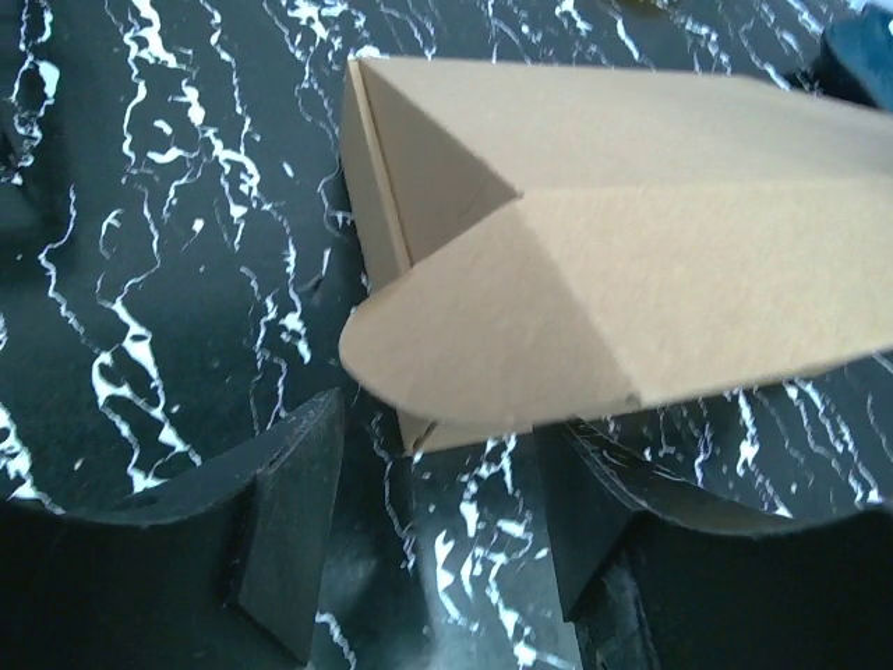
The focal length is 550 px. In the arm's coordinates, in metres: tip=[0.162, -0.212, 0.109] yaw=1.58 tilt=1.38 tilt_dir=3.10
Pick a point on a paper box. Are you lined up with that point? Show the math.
Paper box: at (596, 243)
Spot straight below the gripper: (441, 410)
Offset right in the picture ~ 0.021 m
Offset up in the picture ~ 0.021 m
Picture right, in the arm's axes = (cos(yaw), sin(yaw)) = (cos(1.58), sin(1.58)) = (-0.009, 1.000)
Picture up, in the arm's axes = (-sin(yaw), cos(yaw)) = (-1.000, -0.009)
Move = offset right * picture right + offset up * picture up = 0.021 * (-0.009, 1.000) + 0.021 * (-1.000, -0.009) = (-0.021, 0.021) m
Target = tip + move = (0.162, -0.212) + (-0.021, 0.021) = (0.141, -0.191) m
Distance to move = sqrt((-0.021)**2 + 0.021**2) = 0.030 m
Lined up (within 0.02 m)? 0.030 >= 0.02, so no
